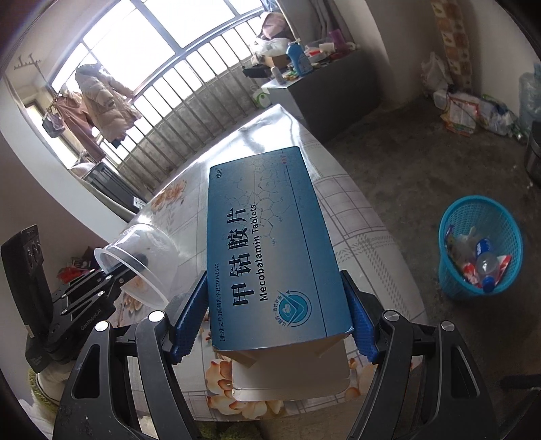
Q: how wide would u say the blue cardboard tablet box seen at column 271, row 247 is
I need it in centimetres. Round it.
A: 7 cm
